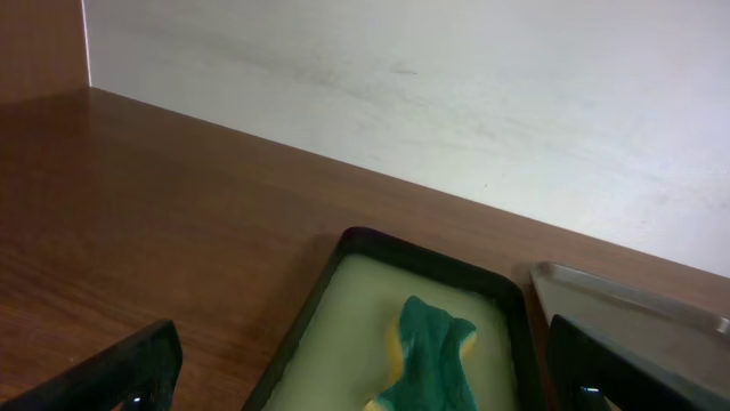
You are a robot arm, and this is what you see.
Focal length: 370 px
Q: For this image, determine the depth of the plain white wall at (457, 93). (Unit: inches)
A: 22.2 in
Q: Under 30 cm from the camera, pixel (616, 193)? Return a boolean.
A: false
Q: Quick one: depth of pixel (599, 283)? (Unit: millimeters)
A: 482 mm
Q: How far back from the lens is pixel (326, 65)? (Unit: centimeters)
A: 57.5 cm
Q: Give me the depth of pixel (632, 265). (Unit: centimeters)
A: 56.3 cm
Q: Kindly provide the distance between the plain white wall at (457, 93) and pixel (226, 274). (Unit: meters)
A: 0.420 m
